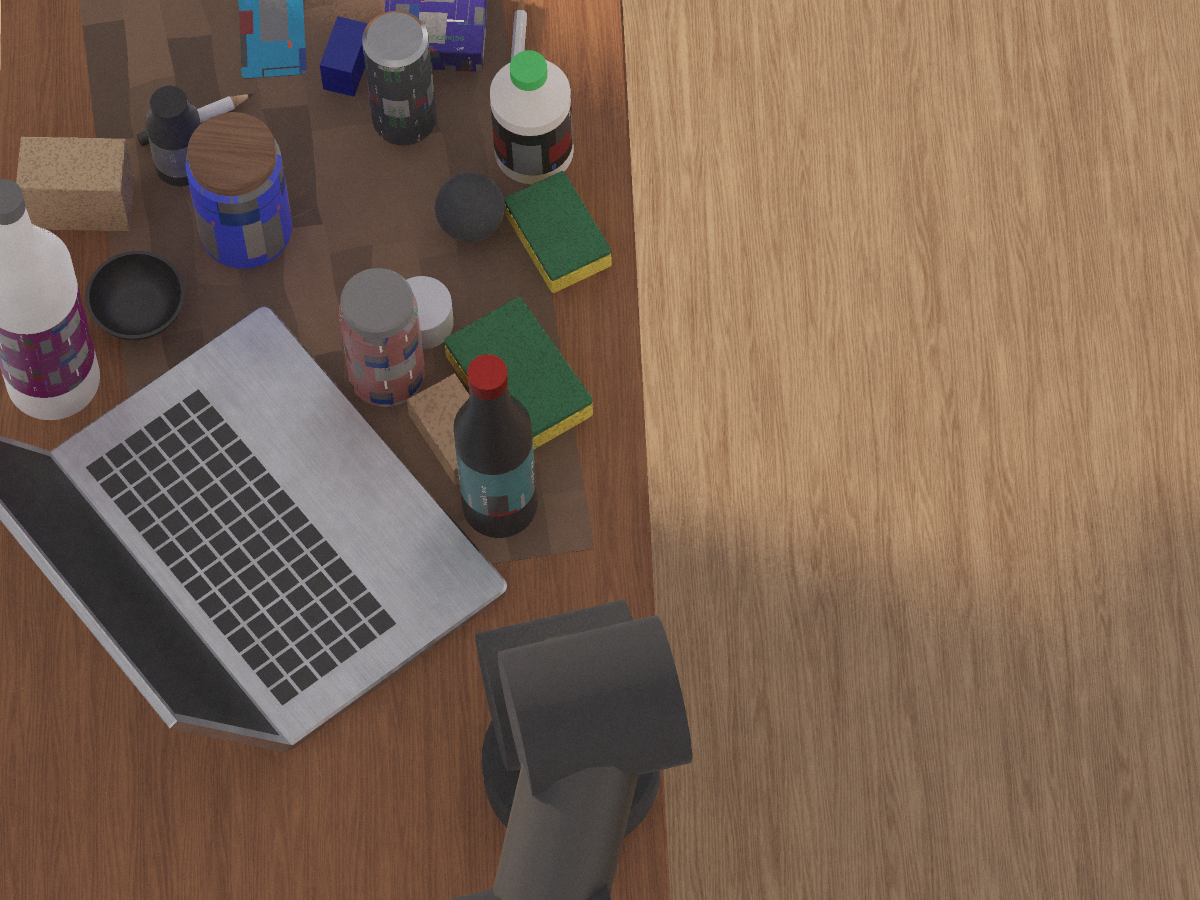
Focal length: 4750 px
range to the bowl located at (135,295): 3.9 metres
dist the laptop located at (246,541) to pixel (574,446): 0.3 metres
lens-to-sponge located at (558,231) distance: 3.8 metres
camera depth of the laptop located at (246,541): 3.7 metres
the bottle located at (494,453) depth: 3.6 metres
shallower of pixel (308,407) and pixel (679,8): Pixel (308,407)
